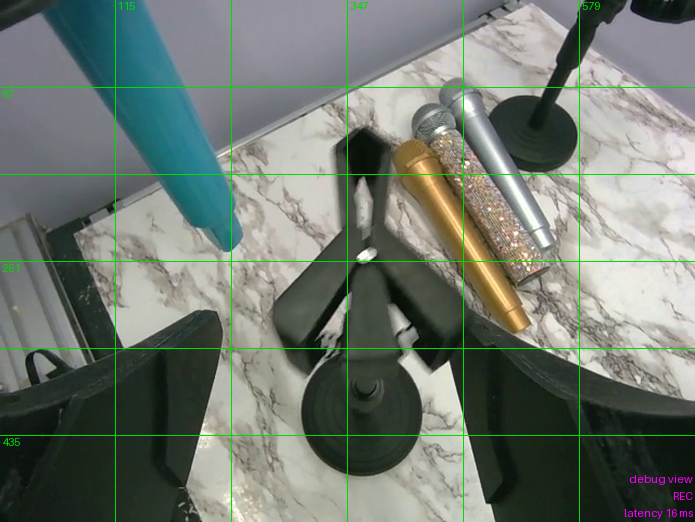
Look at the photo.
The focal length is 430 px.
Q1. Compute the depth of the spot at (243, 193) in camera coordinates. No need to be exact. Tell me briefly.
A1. Roughly 49 cm from the viewpoint.

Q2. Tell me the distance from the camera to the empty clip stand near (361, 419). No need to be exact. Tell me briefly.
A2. It's about 37 cm away.

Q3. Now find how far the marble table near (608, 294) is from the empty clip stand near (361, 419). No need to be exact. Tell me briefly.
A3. 29 cm

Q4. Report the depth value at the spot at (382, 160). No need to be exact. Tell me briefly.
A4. 13 cm, roughly.

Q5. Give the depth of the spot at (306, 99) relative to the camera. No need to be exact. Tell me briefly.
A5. Somewhere near 59 cm.

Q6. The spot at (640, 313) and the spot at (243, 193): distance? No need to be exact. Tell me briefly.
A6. The distance is about 44 cm.

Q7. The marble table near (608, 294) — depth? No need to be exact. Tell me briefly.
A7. Its depth is about 44 cm.

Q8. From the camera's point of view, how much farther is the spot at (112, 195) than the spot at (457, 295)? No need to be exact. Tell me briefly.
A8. Close to 41 cm.

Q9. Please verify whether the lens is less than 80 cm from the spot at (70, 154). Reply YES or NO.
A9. YES.

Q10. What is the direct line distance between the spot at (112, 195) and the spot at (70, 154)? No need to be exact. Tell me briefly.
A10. Close to 8 cm.

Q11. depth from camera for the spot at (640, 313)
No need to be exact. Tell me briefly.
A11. Roughly 43 cm from the viewpoint.

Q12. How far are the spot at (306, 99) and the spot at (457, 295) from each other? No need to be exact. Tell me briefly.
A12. approx 54 cm

